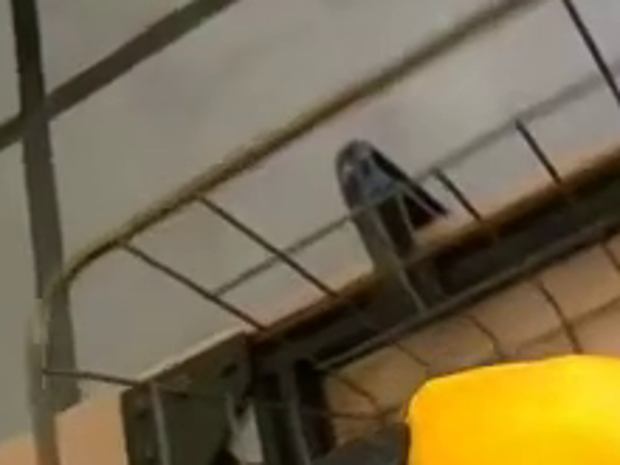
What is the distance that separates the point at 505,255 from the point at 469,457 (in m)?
0.236

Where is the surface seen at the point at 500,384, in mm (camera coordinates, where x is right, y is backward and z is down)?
(21, -97, 16)

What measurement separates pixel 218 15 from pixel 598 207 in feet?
5.349

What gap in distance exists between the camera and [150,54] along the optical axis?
1.935m

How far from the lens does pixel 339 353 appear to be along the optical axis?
0.343 meters

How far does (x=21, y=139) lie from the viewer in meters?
2.040

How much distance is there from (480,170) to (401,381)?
87 mm

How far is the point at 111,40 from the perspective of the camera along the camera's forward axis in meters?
2.028

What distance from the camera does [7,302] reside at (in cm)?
184.3

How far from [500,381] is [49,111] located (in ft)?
6.661

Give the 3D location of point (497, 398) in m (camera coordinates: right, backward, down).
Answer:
(0.020, -0.094, 0.018)

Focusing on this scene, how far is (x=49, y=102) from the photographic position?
2.054 metres

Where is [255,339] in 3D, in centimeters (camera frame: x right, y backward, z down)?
(-1.9, -35.1, 4.1)

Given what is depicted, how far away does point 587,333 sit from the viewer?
0.299m

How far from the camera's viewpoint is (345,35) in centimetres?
165.1

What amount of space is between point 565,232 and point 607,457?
23.7 centimetres

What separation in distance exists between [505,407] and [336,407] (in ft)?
0.833

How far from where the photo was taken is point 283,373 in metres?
0.339
